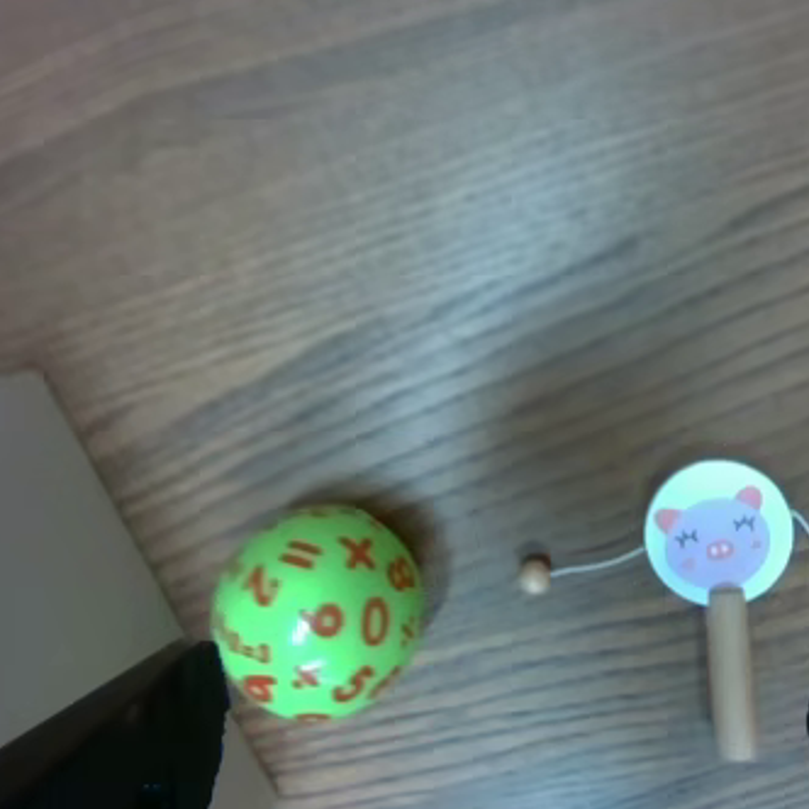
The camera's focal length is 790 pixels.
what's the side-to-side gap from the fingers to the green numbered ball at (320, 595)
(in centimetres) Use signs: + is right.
-5.3
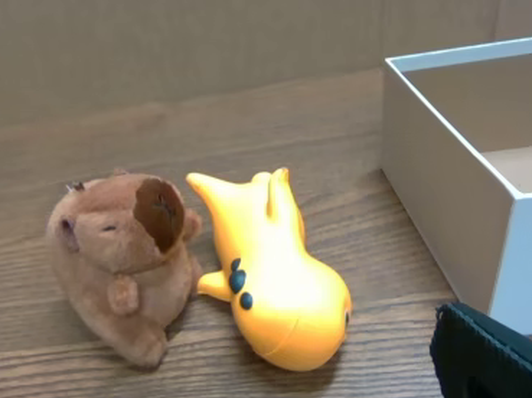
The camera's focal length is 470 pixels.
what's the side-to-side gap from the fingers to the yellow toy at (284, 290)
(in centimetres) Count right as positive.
3.9
